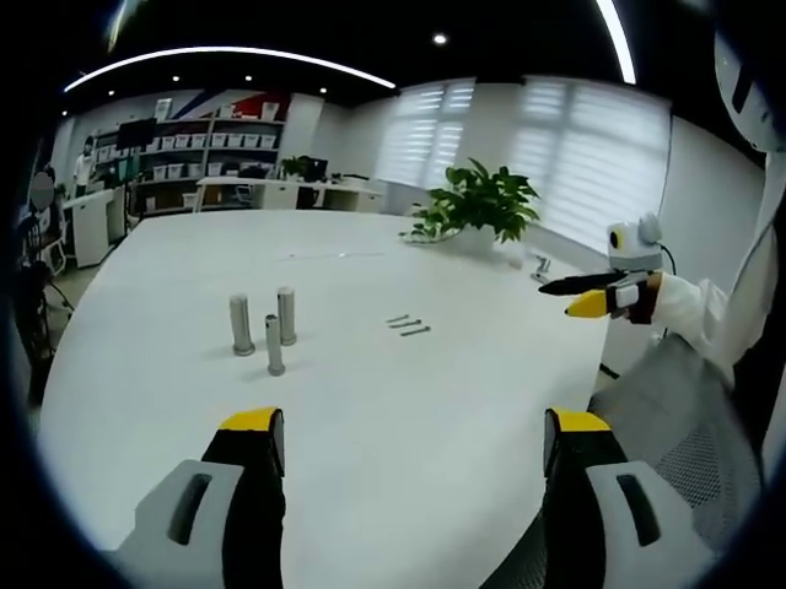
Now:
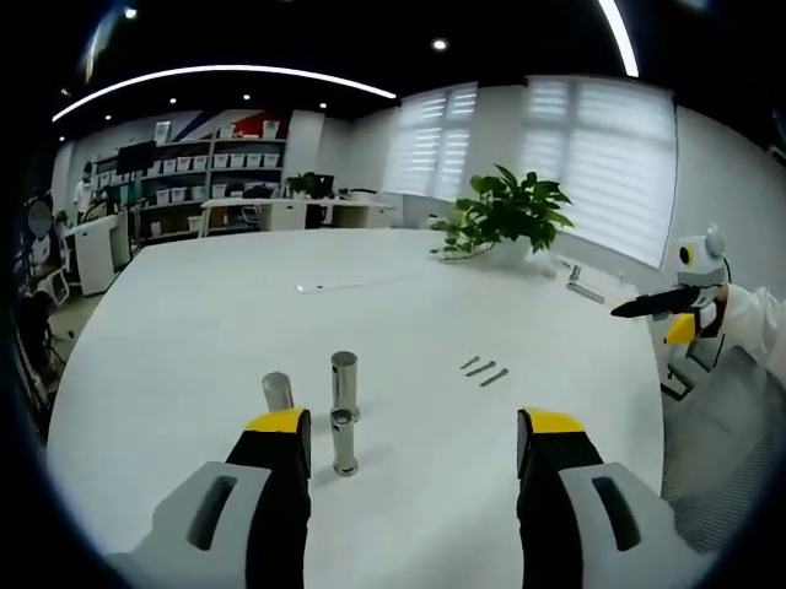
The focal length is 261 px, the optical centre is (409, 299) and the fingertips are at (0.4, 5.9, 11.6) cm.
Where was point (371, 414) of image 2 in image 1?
[306, 341]
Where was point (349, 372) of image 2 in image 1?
[288, 301]
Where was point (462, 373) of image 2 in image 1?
[388, 325]
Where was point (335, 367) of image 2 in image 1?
[279, 295]
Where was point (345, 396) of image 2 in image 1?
[285, 322]
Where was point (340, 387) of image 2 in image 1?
[282, 312]
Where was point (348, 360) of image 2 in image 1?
[288, 290]
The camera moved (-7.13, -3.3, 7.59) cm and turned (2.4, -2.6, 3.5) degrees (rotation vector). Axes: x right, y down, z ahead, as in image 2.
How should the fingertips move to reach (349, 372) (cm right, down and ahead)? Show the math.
In image 1: (288, 301)
Lens distortion: small
With the camera's turn undone = (288, 301) rotated by (-2.4, 2.6, -3.5) degrees = (303, 319)
Parallax in y = 319 - 372 = -53 px
Pixels from centre = 319 - 299 = 20 px
Depth = (focal length · move down - pixels from centre · move ahead) / parallax = (261 · (-3.3) - 20 · 7.59) / (-53) = (-861.3 - 151.8) / (-53) = -1013.1 / (-53) = 19.1 cm
Right of the camera ≈ -4.6 cm
Down from the camera ≈ 5.6 cm
From the fingertips = (right, down, depth) - fingertips = (-4.6, 5.6, 19.1) - (0.4, 5.9, 11.6) = (-5.0, -0.3, 7.5) cm
Would closing now pinch that exact spot? no
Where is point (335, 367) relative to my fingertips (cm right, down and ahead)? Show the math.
In image 1: (279, 295)
Lens distortion: small
With the camera's turn undone = (279, 295) rotated by (-2.4, 2.6, -3.5) degrees = (294, 313)
Parallax in y = 313 - 367 = -54 px
Pixels from centre = 313 - 299 = 14 px
Depth = (focal length · move down - pixels from centre · move ahead) / parallax = (261 · (-3.3) - 14 · 7.59) / (-54) = (-861.3 - 106.26) / (-54) = -967.56 / (-54) = 17.9 cm
Right of the camera ≈ -5.4 cm
Down from the camera ≈ 4.9 cm
From the fingertips = (right, down, depth) - fingertips = (-5.4, 4.9, 17.9) - (0.4, 5.9, 11.6) = (-5.8, -1.0, 6.3) cm
Would closing now pinch that exact spot? no
